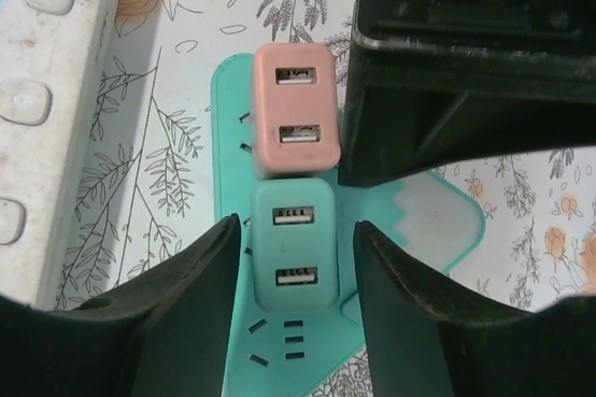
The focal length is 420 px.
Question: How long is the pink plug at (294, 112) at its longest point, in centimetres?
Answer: 4.0 centimetres

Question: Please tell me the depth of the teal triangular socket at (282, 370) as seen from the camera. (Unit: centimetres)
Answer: 16.6 centimetres

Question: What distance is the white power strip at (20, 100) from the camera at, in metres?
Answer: 0.146 metres

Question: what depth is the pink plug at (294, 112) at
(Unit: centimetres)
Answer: 12.9 centimetres

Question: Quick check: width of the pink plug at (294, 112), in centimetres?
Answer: 2.6 centimetres

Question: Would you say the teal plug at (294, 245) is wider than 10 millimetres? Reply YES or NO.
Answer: YES

